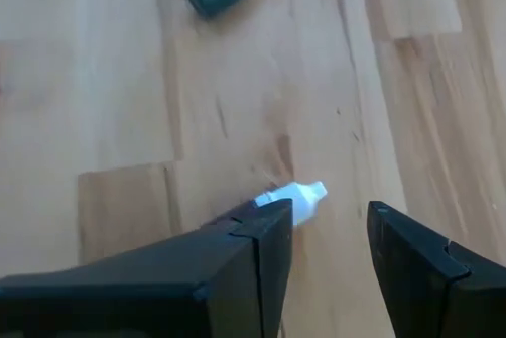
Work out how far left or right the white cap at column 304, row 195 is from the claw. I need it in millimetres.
Left: 10 millimetres.
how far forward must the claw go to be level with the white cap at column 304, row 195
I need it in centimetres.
1.7 centimetres.
